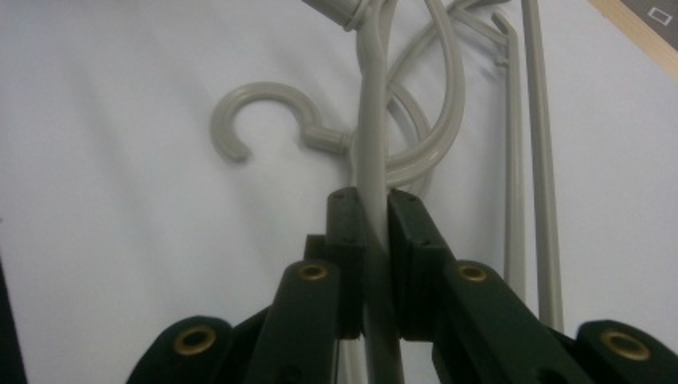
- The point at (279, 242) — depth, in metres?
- 0.185 metres
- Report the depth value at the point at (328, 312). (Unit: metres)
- 0.058 metres
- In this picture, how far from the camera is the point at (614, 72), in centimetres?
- 30.4 centimetres
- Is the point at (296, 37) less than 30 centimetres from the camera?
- yep
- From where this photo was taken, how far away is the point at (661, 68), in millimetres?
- 352 millimetres
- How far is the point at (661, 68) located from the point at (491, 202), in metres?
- 0.297 metres
